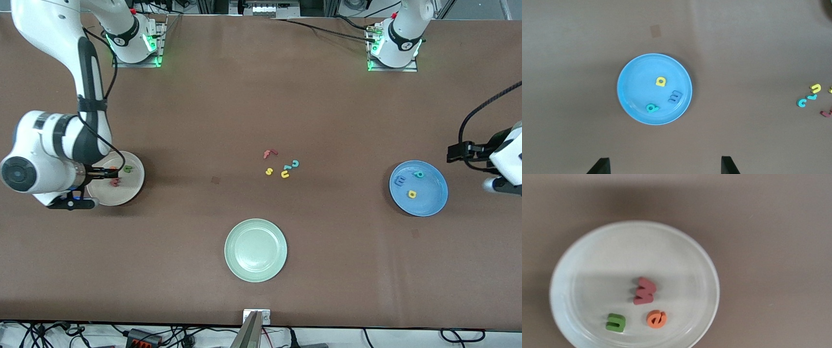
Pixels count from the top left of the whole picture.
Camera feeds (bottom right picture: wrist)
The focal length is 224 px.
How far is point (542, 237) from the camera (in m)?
0.25
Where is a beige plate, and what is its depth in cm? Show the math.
Location: (581, 263)
Edge pixels: (549, 294), (719, 294)
Apparent size = 719 - 549 = 170 px
Physical size ≈ 19.6 cm
Distance = focal length × physical size / apparent size = 224 × 19.6 / 170 = 25.8 cm
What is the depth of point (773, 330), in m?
0.33
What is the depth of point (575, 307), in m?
0.28
